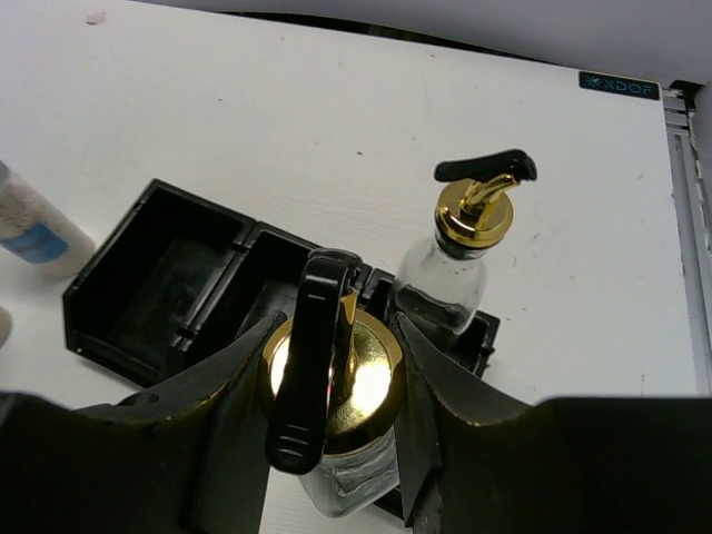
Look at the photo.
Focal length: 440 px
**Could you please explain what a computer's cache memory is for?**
Cache memory keeps frequently used data close to the processor so that it can be accessed more quickly.

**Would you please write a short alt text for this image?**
A dark gripper holds a bottle with a gold and black top above a black compartmented holder on a white surface.

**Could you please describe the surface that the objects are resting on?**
They are resting on a flat white surface with a few small marks and specks on it.

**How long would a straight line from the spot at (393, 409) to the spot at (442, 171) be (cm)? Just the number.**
11.4

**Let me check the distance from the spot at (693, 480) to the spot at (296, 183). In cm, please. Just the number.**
52.4

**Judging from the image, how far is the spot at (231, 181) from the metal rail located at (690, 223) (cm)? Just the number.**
56.9

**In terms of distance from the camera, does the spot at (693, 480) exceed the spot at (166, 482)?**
Nope

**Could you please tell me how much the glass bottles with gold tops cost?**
I'm sorry, but the photo gives no indication of what the bottles cost.

